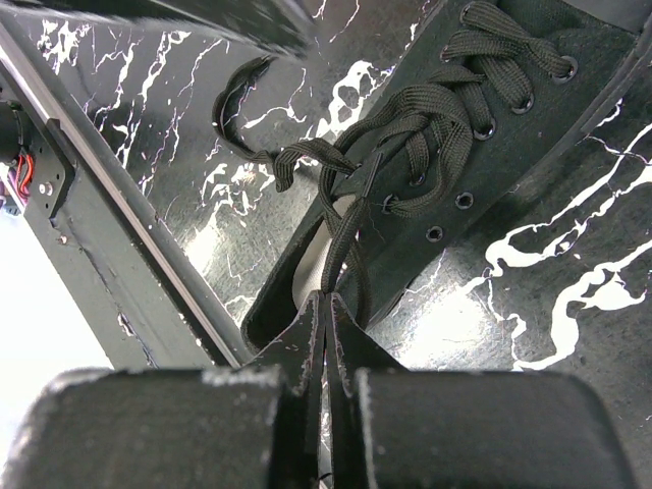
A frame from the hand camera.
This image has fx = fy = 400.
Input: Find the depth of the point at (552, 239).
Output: Approx. 7.6 in
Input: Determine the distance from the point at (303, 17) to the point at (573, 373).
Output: Approx. 10.0 in
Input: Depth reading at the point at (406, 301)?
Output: Approx. 9.3 in
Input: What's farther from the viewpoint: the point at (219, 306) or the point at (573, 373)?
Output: The point at (219, 306)
